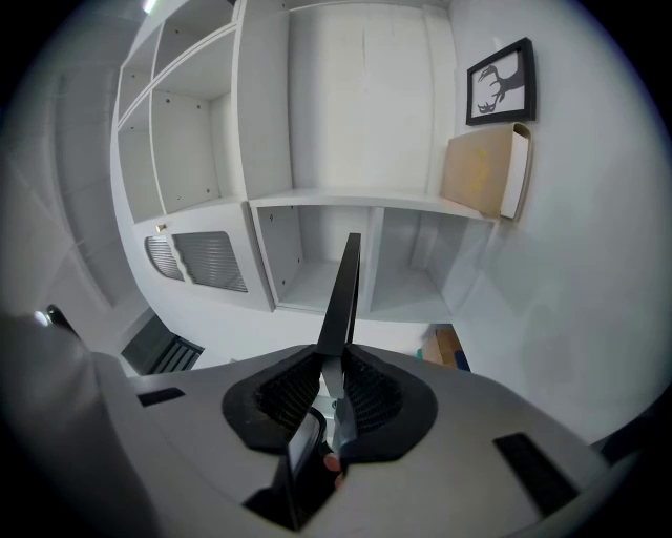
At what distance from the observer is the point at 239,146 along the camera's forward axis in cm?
22.9

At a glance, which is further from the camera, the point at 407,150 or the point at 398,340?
the point at 398,340

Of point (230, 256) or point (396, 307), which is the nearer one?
point (230, 256)

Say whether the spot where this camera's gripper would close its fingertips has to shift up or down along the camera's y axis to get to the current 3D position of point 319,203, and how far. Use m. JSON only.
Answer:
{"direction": "up", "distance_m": 0.168}

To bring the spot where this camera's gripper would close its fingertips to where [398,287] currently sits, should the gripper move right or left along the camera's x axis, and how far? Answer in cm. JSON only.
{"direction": "right", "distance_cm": 20.9}

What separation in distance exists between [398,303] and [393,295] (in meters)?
0.032

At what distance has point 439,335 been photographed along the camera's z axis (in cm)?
59.8

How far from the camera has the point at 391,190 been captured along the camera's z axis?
42.9 cm

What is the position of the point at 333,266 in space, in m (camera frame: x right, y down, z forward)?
(-0.007, -0.001, 0.597)

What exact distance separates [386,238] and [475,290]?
0.322 metres

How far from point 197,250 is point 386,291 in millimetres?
567

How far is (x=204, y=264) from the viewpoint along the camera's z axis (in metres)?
0.387

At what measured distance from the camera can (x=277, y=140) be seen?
35.0cm

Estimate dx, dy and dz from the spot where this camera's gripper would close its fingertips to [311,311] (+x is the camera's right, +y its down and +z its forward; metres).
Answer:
(-0.060, 0.072, 0.323)

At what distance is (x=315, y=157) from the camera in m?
0.443

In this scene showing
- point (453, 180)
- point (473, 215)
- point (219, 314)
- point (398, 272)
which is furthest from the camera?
point (219, 314)

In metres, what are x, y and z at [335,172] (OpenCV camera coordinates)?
(0.001, -0.299, 0.462)

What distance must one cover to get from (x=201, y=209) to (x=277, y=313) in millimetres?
704

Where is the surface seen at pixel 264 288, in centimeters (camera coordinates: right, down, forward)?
(-18.5, 5.7, 39.0)

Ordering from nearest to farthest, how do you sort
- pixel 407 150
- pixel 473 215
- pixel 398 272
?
pixel 473 215
pixel 407 150
pixel 398 272

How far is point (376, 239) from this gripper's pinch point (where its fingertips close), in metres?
0.236

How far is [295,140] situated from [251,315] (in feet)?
3.214

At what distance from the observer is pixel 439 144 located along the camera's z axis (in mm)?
346

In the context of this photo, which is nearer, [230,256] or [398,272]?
[230,256]

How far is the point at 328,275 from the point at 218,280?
0.349 metres

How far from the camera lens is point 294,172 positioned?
478 millimetres

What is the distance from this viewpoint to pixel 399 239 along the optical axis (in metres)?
0.533
